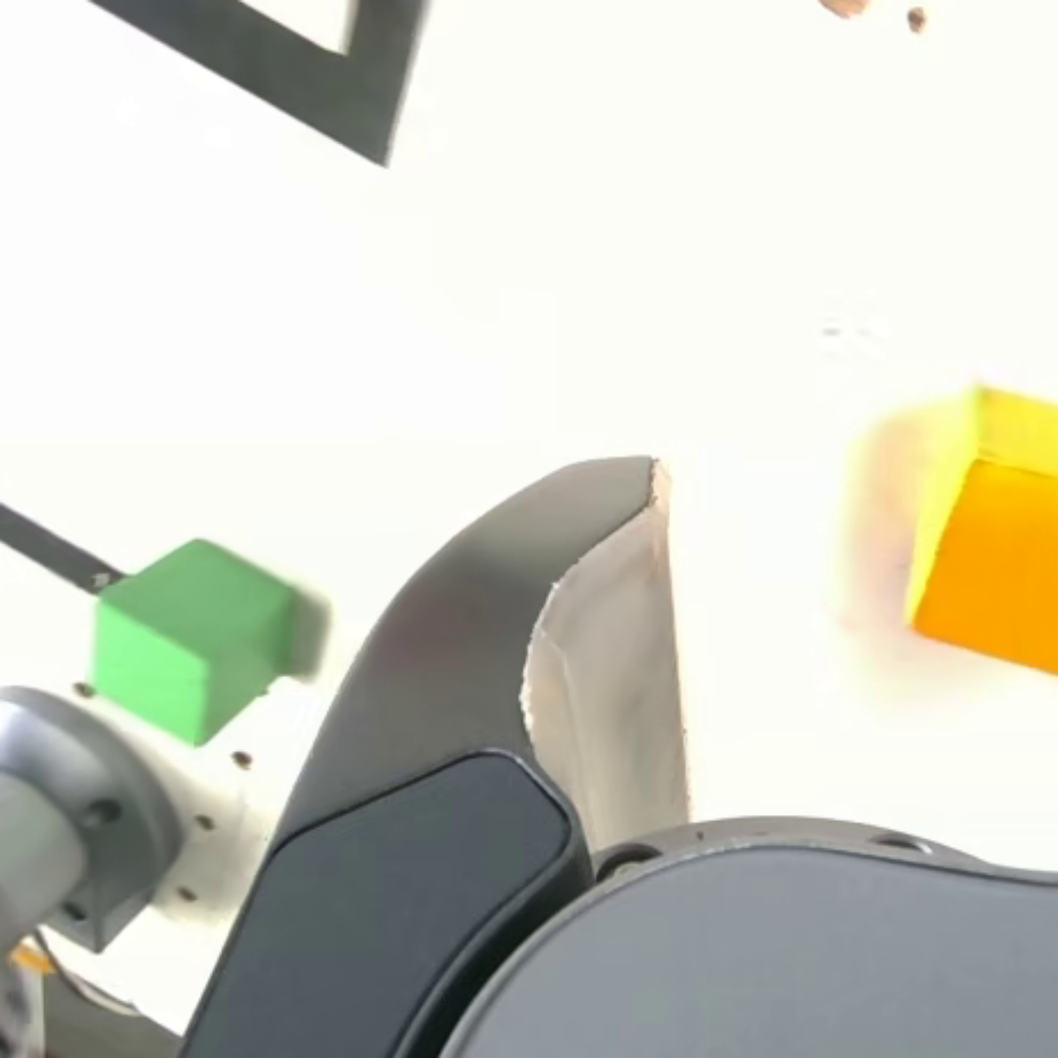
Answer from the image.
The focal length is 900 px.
Tell me the move, in the camera's own directions (left/right, up/down, forward/back), that brings the black strip @ 67,560 to where the green cube @ 195,634 is. Give it in inches. Round it.
Right: 3 inches / down: 1 inch / back: 2 inches.
Is the green cube @ 195,634 less than 1 inch wide? True or false?
False.
